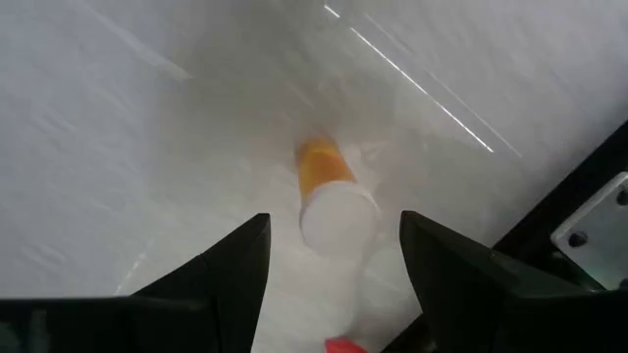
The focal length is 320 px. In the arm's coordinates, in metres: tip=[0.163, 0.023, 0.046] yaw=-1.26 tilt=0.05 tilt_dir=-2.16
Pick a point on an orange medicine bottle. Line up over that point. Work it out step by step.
Orange medicine bottle: pixel (329, 191)
Where the gripper would land: (342, 230)
Error right in the image ≈ -0.006 m
Error up in the image ≈ 0.021 m
Image right, in the arm's axes = (cos(yaw), sin(yaw)) = (cos(-1.26), sin(-1.26)) = (0.306, -0.952)
Image up, in the arm's axes = (-sin(yaw), cos(yaw)) = (0.952, 0.306)
Move = error right × image right + error up × image up = -0.006 × (0.306, -0.952) + 0.021 × (0.952, 0.306) = (0.018, 0.012) m
Goal = tip + move = (0.163, 0.023) + (0.018, 0.012) = (0.181, 0.035) m
Length of the move = √(0.018² + 0.012²) = 0.022 m
Lined up before moving (within 0.02 m)? 0.022 ≥ 0.02, so no
